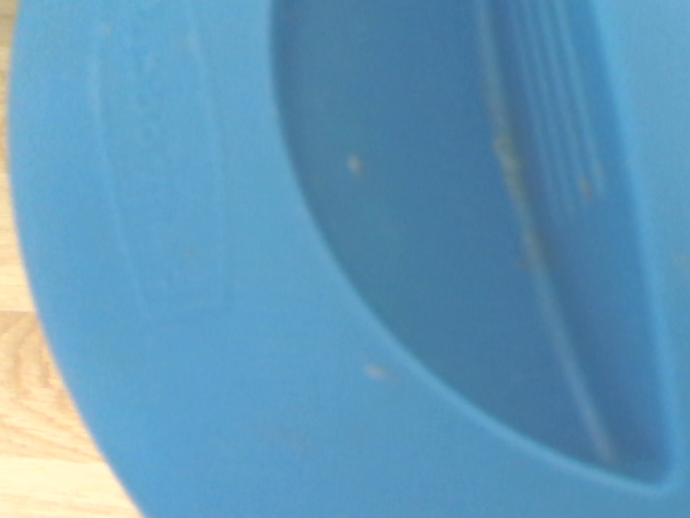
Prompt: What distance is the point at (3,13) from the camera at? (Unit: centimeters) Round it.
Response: 34

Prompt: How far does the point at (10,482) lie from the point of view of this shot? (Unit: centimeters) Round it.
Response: 31

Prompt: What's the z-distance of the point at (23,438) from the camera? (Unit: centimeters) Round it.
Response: 31

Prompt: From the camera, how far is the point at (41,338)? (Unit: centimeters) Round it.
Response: 32

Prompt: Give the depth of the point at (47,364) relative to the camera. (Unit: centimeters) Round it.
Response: 31

